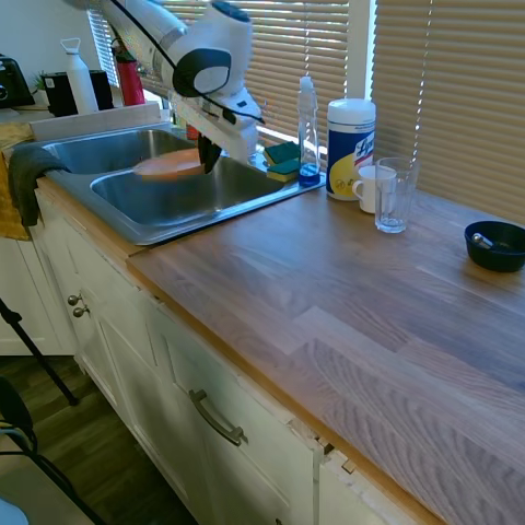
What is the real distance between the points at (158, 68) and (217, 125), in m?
0.18
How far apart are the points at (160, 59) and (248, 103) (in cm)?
18.1
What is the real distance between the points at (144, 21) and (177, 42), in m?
0.07
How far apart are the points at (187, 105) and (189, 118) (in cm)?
2.6
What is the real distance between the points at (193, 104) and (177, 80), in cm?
18.9
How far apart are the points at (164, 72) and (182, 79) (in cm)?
3.1
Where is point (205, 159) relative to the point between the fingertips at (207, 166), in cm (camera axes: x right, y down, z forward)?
0.2, -1.0, -2.7
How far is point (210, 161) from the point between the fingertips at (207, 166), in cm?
3.8
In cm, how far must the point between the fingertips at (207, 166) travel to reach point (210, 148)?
6.6
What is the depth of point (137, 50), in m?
0.67
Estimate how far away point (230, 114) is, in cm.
76.9
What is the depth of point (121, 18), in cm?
63.8
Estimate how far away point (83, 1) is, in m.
0.47
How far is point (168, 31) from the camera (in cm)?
64.1
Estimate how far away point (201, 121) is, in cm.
84.4
